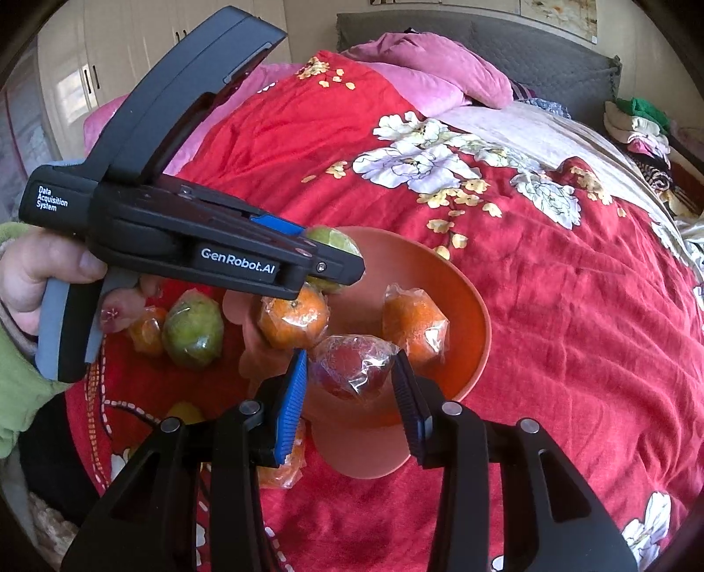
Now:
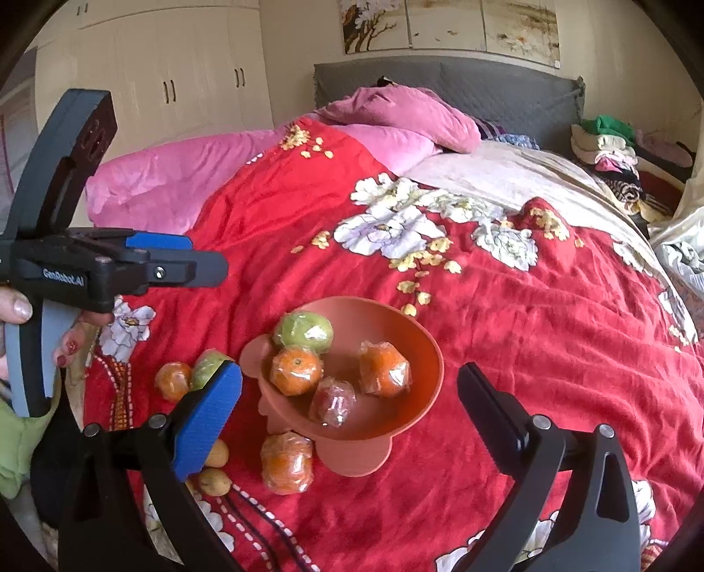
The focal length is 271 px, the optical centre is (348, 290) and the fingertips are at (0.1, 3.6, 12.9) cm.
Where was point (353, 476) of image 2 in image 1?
[361, 478]
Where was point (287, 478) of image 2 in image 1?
[268, 473]
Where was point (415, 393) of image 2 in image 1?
[451, 364]
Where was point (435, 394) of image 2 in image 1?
[481, 368]
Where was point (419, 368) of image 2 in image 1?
[459, 329]
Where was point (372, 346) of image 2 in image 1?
[402, 292]
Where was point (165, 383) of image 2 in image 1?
[136, 332]
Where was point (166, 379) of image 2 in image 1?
[138, 327]
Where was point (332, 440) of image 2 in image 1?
[338, 426]
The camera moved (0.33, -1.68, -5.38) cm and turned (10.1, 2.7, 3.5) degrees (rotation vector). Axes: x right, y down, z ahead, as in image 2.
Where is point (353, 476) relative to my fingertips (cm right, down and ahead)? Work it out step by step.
Same point in image 1: (361, 478)
Lens distortion: too large to triangulate
Depth ≈ 13.4 cm
Right of the camera ≈ 0.3 cm
Down from the camera ≈ 11.1 cm
From the fingertips = (right, down, depth) − fingertips = (0.3, 11.1, 13.4) − (0.1, 3.6, 12.9) = (0.2, 7.5, 0.5) cm
Between the fingers? no
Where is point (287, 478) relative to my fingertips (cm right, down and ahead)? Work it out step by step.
Same point in image 1: (268, 473)
Lens distortion: too large to triangulate
Depth ≈ 13.1 cm
Right of the camera ≈ -3.7 cm
Down from the camera ≈ 11.4 cm
From the fingertips = (right, down, depth) − fingertips = (-3.7, 11.4, 13.1) − (0.1, 3.6, 12.9) = (-3.8, 7.8, 0.2) cm
Between the fingers? no
